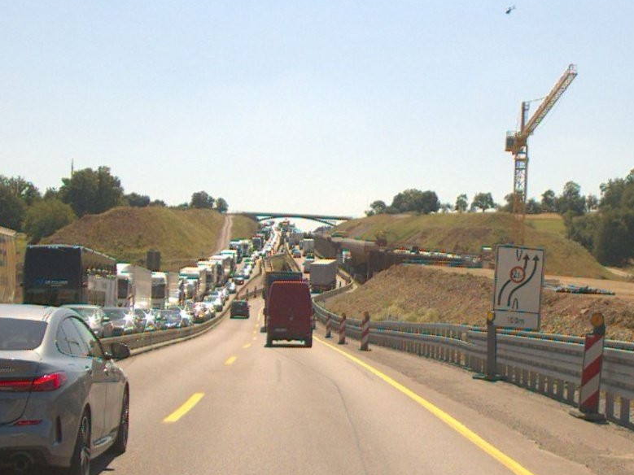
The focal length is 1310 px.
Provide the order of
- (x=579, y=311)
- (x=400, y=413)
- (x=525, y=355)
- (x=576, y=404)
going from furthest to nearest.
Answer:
(x=579, y=311) > (x=525, y=355) > (x=576, y=404) > (x=400, y=413)

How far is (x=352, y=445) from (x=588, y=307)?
1784 inches

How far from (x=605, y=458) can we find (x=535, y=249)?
65.3ft

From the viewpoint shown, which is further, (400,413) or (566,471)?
(400,413)

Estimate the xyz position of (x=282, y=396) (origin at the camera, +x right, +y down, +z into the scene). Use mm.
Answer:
(-548, 2452, 21097)

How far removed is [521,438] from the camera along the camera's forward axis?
15252 mm

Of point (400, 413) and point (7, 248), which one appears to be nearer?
point (400, 413)

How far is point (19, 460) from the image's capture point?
8718 mm

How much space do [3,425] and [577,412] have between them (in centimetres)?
1219

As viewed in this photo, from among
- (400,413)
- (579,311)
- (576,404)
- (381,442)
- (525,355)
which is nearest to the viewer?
(381,442)

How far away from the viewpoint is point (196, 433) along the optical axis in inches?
587

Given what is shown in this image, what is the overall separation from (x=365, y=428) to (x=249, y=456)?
136 inches

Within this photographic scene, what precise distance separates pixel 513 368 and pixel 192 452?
58.2 feet

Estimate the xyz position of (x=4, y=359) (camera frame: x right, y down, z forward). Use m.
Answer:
(-2.12, 0.79, 8.90)

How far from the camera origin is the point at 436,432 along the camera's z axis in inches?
619

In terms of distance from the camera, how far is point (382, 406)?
19512 millimetres

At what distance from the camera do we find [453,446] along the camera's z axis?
46.3 ft

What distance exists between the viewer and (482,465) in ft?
41.1

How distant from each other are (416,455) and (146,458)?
2.74 meters

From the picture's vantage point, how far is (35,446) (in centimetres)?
897

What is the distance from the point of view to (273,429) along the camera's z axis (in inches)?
615

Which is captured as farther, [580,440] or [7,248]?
[7,248]

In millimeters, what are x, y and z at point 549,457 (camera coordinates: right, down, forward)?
(2391, 2156, 13395)
